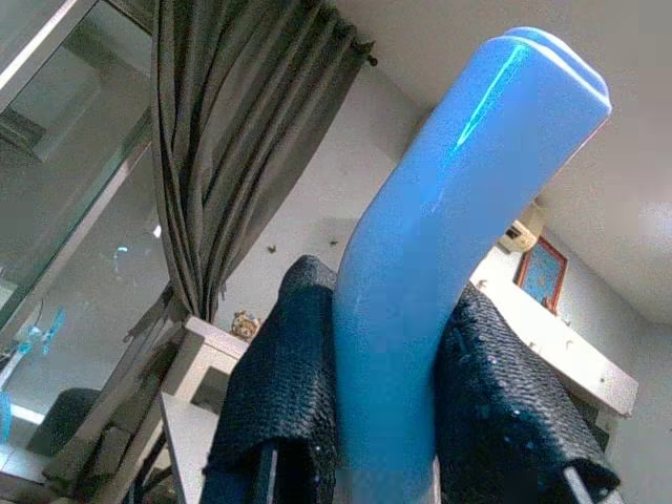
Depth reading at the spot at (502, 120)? Around 66mm.
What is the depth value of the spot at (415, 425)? Around 72mm.
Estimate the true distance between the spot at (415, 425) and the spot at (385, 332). Around 17mm.
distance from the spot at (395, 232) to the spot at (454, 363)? Around 22mm.
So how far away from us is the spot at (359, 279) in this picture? Around 70mm.
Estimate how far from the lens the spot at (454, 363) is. Around 65mm.
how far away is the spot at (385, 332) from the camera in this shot Around 69mm.
